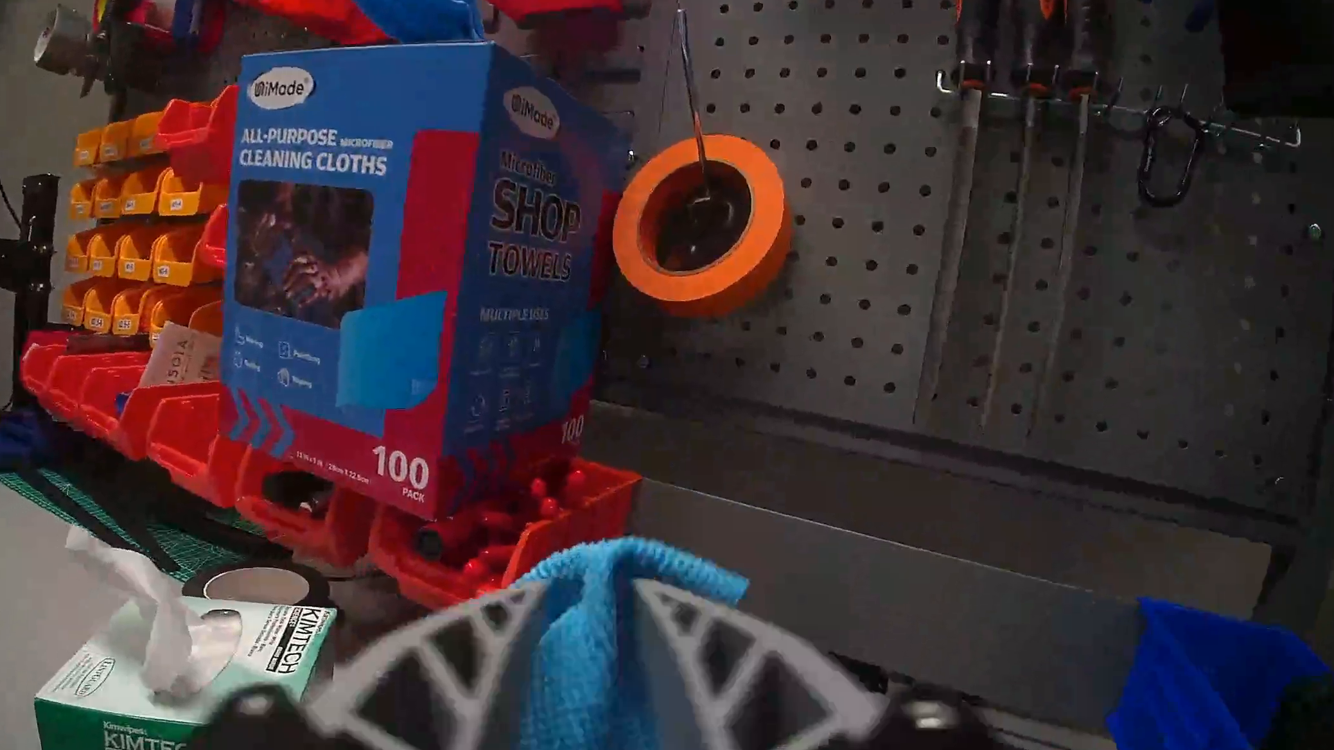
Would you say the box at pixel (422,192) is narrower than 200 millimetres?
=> no
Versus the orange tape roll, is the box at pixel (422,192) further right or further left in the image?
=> left
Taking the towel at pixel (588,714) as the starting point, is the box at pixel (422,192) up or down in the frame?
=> up
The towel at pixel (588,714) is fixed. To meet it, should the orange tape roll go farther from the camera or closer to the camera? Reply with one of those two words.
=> closer
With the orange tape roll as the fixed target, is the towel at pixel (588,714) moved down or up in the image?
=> up
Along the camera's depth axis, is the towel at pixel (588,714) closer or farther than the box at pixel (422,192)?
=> closer
